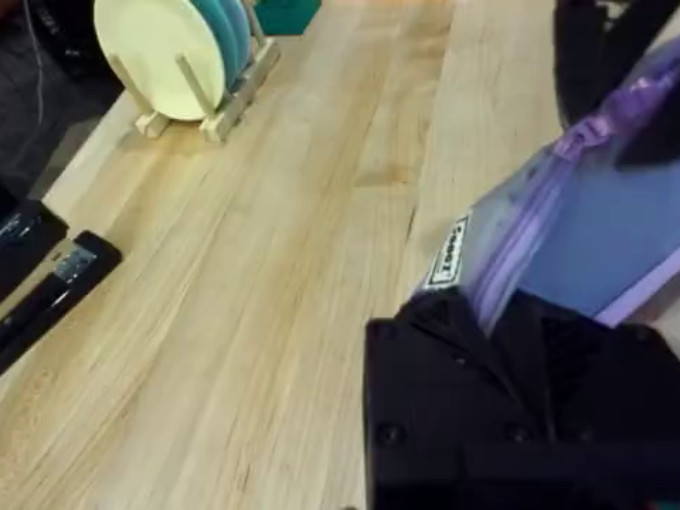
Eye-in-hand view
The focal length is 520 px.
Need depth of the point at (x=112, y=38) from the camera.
That's 16.4 inches.
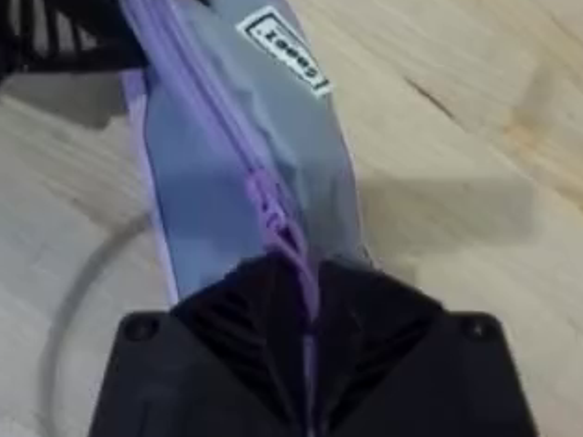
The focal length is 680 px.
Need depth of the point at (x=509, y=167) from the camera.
That's 12.4 inches.
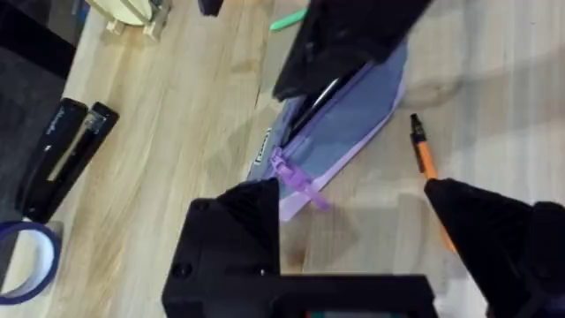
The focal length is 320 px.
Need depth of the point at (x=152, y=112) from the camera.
That's 17.5 inches.
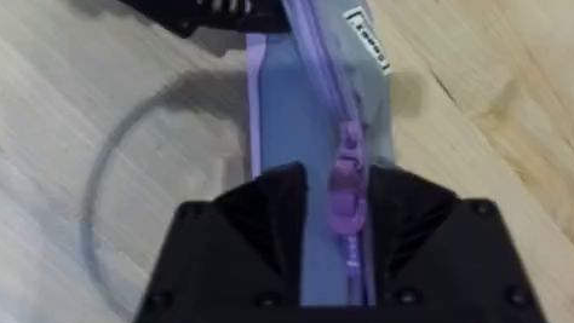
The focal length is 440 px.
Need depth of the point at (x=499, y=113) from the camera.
That's 12.0 inches.
